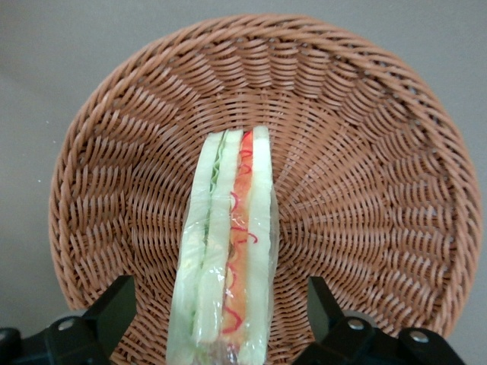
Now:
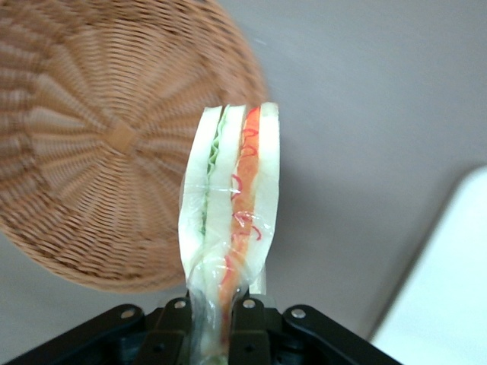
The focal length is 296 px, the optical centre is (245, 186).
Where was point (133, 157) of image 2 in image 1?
hidden
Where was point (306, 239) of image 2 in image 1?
out of view
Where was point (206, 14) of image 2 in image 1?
[439, 137]
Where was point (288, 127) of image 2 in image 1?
hidden
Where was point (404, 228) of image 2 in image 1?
out of view
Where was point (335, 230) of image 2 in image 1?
out of view
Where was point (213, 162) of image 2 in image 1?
moved
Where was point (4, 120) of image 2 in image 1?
[110, 175]
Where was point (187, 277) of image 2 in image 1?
moved
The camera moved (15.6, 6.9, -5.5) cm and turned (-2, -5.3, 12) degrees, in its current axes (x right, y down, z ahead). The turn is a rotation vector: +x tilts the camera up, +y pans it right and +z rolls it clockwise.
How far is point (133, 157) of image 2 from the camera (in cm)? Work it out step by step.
Match in image 1: hidden, so can't triangulate
Estimated depth ≈ 30.1 cm
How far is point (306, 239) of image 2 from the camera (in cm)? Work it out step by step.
Match in image 1: out of view, so can't triangulate
Estimated depth ≈ 31.2 cm
